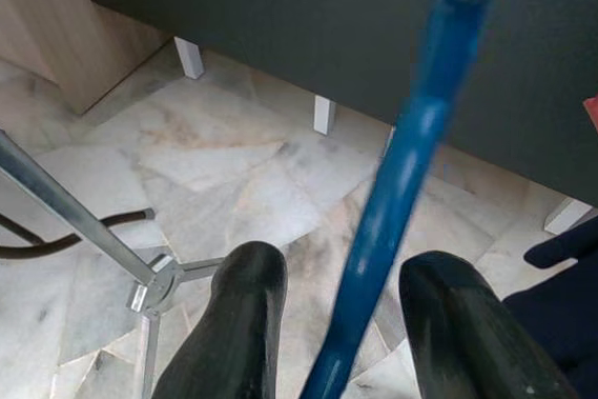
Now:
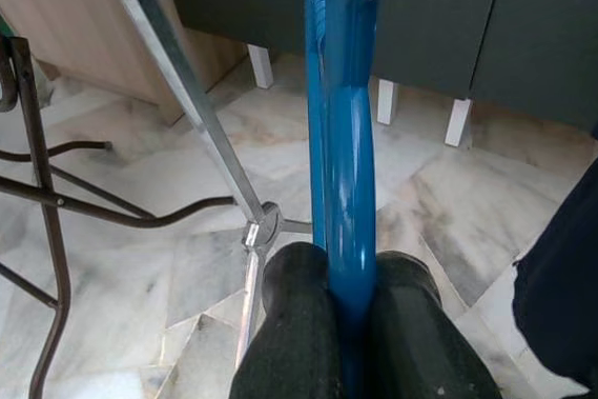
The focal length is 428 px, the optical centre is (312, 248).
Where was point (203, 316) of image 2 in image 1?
[102, 353]
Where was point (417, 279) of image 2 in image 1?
on the gripper
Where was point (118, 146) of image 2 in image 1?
[15, 137]
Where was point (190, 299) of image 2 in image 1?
[89, 332]
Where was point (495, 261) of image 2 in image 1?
hidden
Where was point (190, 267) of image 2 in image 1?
[91, 293]
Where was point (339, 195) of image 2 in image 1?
moved
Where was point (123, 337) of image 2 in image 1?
[5, 376]
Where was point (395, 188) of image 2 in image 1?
[326, 210]
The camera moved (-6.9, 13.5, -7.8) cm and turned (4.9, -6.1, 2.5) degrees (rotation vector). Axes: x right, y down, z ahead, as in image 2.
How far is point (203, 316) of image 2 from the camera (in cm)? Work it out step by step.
Match in image 1: (102, 353)
Lens distortion: small
Without the rotation = (102, 353) rotated by (-4.9, 6.1, -2.5) degrees = (157, 395)
Shift in y = 395 − 316 = 79 px
Pixels from centre = 395 − 248 = 147 px
Depth = (focal length × move down − pixels from centre × move ahead) ÷ shift = (428 × 13.5 − 147 × (-7.8)) ÷ 79 = (5778 − (-1146.6)) ÷ 79 = 6924.6 ÷ 79 = 87.7 cm
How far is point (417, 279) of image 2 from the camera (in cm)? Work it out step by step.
Match in image 1: it moves with the camera, so can't triangulate
Depth ≈ 7.9 cm
